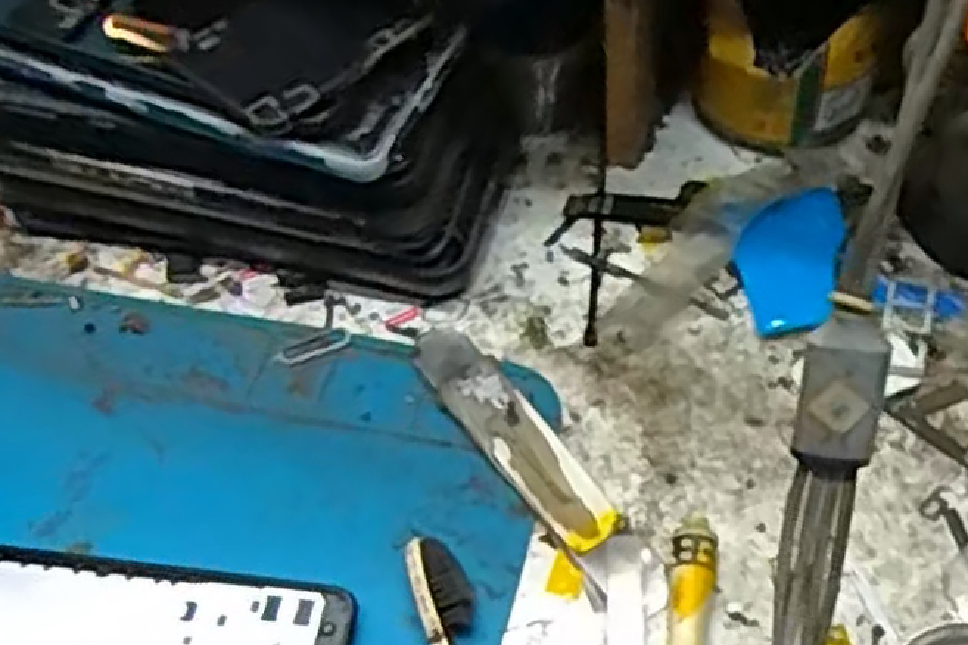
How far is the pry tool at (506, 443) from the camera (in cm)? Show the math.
Opposite edges: (425, 333), (604, 542)
Physical size across the view ≈ 8.6 cm
Size in the image = √((604 − 425)² + (542 − 333)²) = 275 px
Focal length ≈ 1130 px
Depth = focal length × physical size ÷ size in the image = 1130 × 8.6 ÷ 275 = 35.3 cm
